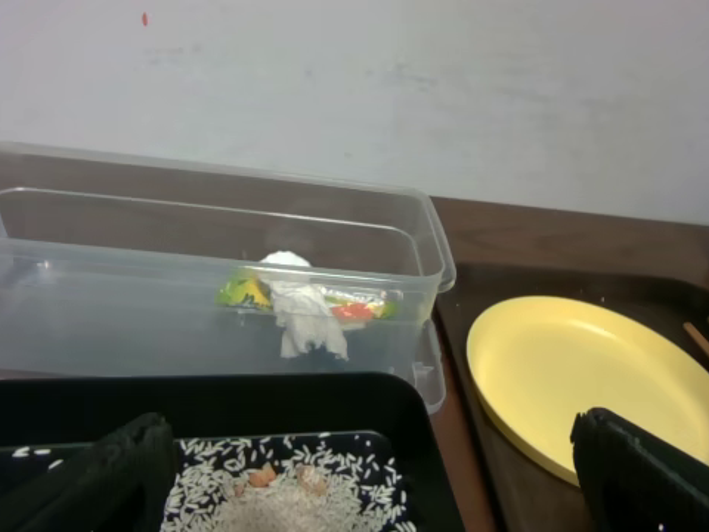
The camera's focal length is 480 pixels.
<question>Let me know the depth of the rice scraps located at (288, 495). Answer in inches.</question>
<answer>9.6</answer>
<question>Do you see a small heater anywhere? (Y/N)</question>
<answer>N</answer>
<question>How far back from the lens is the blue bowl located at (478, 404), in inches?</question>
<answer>not in frame</answer>
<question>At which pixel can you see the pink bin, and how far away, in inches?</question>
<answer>pink bin not found</answer>
